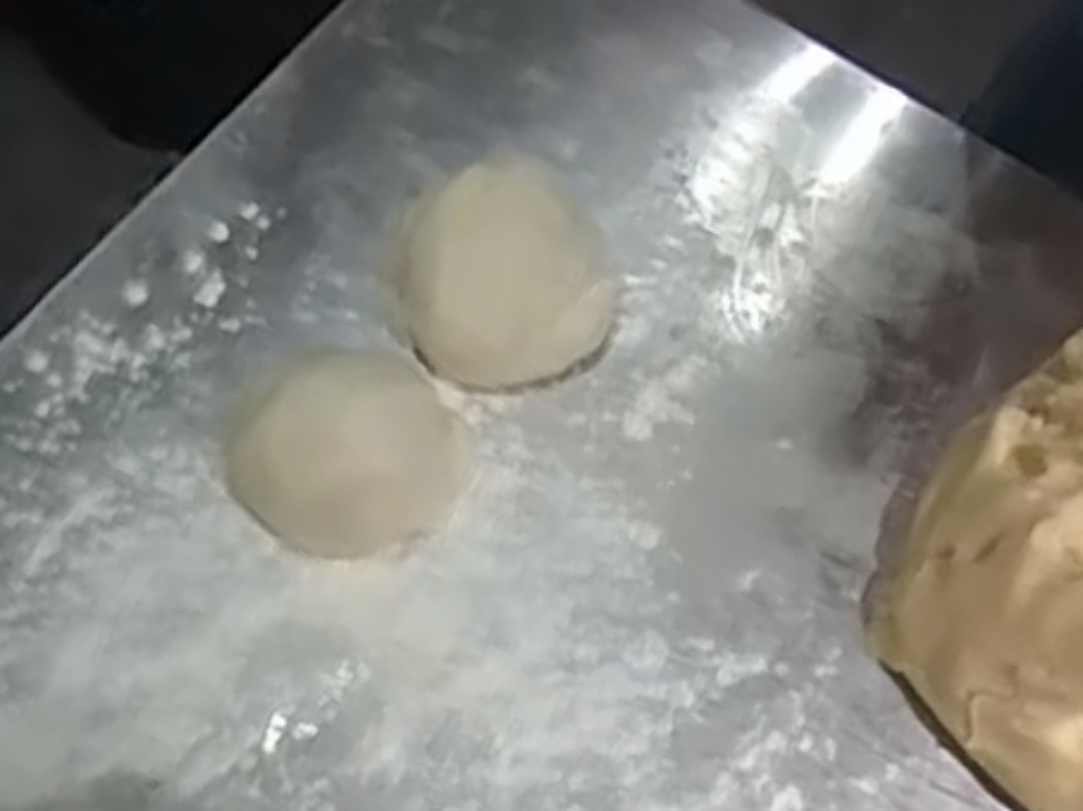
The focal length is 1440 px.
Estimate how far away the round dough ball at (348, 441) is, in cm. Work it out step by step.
Edge pixels: (225, 456), (473, 456)
Physical size ~ 9.5 cm
Size in pixels = 473 - 225 = 248 px
Distance = focal length * physical size / size in pixels = 1440 * 9.5 / 248 = 55.2 cm
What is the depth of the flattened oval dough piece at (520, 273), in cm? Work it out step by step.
Edge pixels: (505, 155), (505, 391)
Physical size ~ 9.5 cm
Size in pixels = 391 - 155 = 236 px
Distance = focal length * physical size / size in pixels = 1440 * 9.5 / 236 = 58.0 cm
